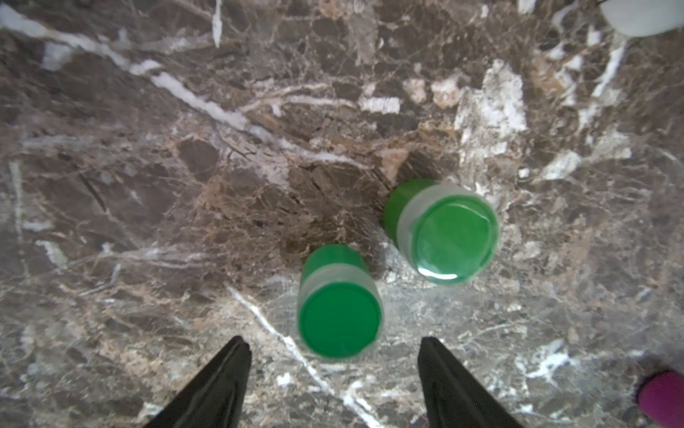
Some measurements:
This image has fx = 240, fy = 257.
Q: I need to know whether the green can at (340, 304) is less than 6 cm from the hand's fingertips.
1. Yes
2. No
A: 1. Yes
